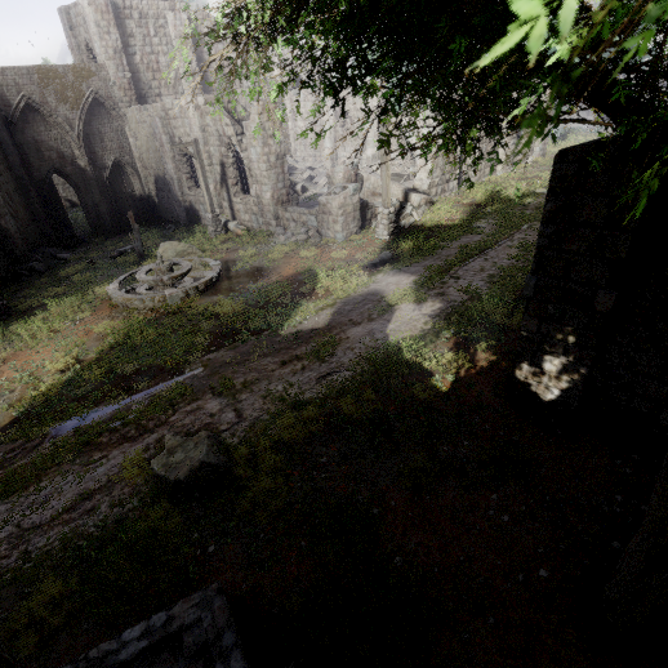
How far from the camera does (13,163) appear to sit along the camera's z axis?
24.4m

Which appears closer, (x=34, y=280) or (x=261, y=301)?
(x=261, y=301)

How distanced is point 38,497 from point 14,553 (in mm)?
1170

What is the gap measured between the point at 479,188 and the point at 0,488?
23361mm

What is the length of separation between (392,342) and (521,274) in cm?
643

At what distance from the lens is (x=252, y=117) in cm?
1942

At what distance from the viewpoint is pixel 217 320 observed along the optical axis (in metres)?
13.1

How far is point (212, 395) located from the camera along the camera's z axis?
9636 mm

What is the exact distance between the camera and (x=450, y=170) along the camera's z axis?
23.2 m

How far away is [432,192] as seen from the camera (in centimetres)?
2257

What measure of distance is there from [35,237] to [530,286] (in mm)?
28327

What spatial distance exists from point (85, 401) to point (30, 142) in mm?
23675

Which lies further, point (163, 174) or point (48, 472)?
point (163, 174)

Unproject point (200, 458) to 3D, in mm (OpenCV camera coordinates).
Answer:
(-2448, 2298, 7421)

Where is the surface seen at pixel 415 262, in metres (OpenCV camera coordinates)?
(2.97, -2.55, 15.17)

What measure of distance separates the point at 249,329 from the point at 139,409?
13.1ft

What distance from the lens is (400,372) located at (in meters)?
9.50

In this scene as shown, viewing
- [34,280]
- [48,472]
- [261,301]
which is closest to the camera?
[48,472]

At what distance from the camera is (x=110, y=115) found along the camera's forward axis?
28.3 meters

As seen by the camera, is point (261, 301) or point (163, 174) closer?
point (261, 301)

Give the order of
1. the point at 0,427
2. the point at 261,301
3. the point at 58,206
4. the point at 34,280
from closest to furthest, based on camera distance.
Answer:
1. the point at 0,427
2. the point at 261,301
3. the point at 34,280
4. the point at 58,206

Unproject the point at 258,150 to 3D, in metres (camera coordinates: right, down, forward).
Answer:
(-3.56, -8.62, 20.01)

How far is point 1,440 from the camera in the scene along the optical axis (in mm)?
9090
